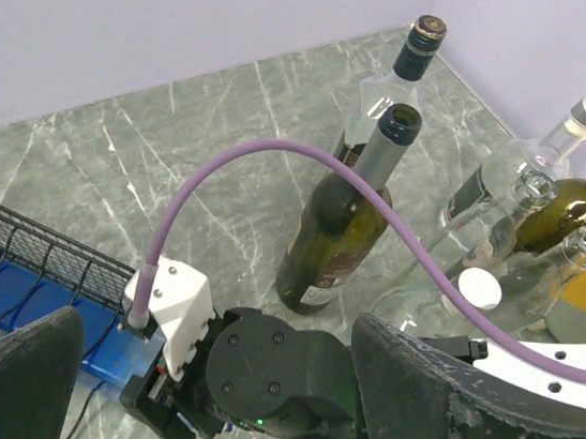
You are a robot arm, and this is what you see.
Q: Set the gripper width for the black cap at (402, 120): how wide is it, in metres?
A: 0.027
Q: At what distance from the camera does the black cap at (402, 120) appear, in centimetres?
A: 32.1
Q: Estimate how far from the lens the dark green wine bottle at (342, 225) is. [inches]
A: 15.7
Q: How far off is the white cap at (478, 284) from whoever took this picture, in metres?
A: 0.334
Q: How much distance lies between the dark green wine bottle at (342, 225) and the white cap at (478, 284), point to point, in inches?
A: 4.6
